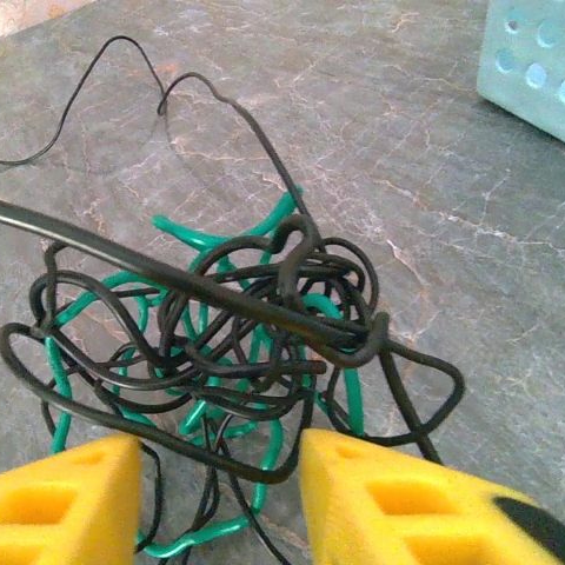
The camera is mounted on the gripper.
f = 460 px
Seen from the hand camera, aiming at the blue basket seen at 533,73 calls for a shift up.
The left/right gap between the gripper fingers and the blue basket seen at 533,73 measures 11.6 centimetres to the right.
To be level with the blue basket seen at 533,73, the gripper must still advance 11.5 centimetres.
